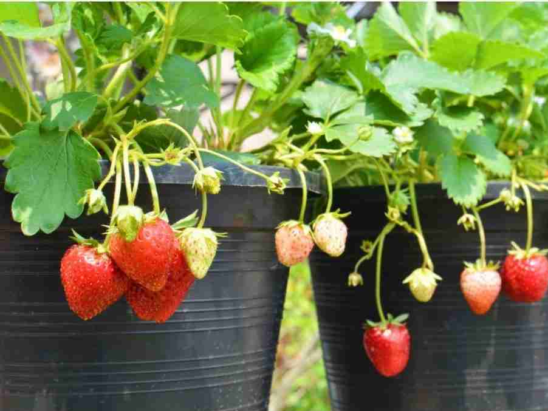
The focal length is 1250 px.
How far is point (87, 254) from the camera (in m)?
0.737
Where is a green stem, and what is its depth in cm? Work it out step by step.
Position in the image: (380, 268)
Endpoints: (381, 321), (384, 226)
Apparent size = sqrt((384 - 381)**2 + (321 - 226)**2) = 95 px
Real size ~ 7.2 cm
Distance = focal length * real size / apparent size = 1250 * 7.2 / 95 = 94.7 cm
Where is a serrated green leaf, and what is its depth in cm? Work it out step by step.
Position in the image: (437, 78)
Endpoints: (383, 72), (504, 84)
Apparent size = sqrt((504 - 383)**2 + (84 - 72)**2) = 122 px
Real size ~ 9.0 cm
Distance = focal length * real size / apparent size = 1250 * 9.0 / 122 = 92.2 cm
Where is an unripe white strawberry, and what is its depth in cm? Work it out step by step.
Position in the image: (199, 249)
Endpoints: (198, 229), (200, 278)
Apparent size = sqrt((200 - 198)**2 + (278 - 229)**2) = 49 px
Real size ~ 2.9 cm
Distance = focal length * real size / apparent size = 1250 * 2.9 / 49 = 74.0 cm
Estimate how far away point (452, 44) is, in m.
0.993
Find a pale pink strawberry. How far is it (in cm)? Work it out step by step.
Position in the image: (293, 242)
Endpoints: (290, 265), (295, 221)
Apparent size = sqrt((295 - 290)**2 + (265 - 221)**2) = 44 px
Real size ~ 2.8 cm
Distance = focal length * real size / apparent size = 1250 * 2.8 / 44 = 79.5 cm
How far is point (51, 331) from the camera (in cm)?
81.6
